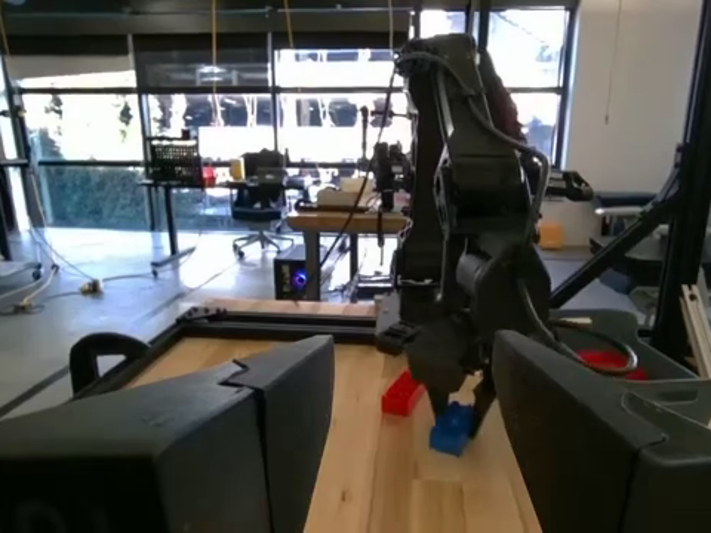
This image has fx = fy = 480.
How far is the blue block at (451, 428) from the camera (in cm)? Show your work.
True size ≈ 4.8 cm
Opposite edges: (445, 451), (459, 404)
Size in pixels = √((459 − 445)² + (451 − 404)²) = 49 px
Depth = focal length × true size ÷ size in pixels = 480 × 4.8 ÷ 49 = 47.0 cm
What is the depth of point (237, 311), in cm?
81.9
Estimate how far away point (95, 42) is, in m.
4.451
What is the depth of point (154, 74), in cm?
447.5
